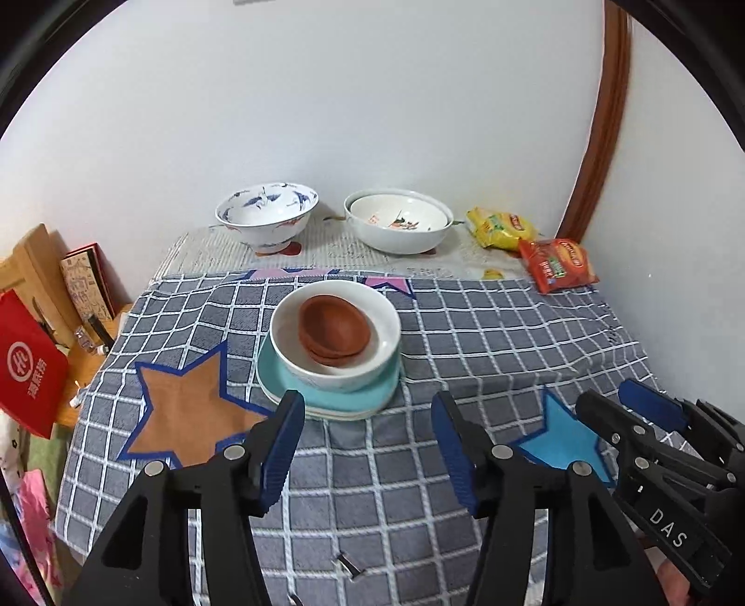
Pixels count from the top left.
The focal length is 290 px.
Prompt: Reading the photo left to right like a line of English text, do you come to the yellow snack bag at pixel (500, 226) before or after the photo's centre?
[A] after
[B] before
Response: [A] after

Prompt: Someone sees this photo reflected in a mirror. Which half, right or left, should they look at to find the part of the red snack bag at pixel (556, 263)?
[A] right
[B] left
Response: [B] left

Prompt: To reach the yellow snack bag at pixel (500, 226) from the image centre, should the gripper move away from or towards the image's right edge?
[A] towards
[B] away from
Response: [A] towards

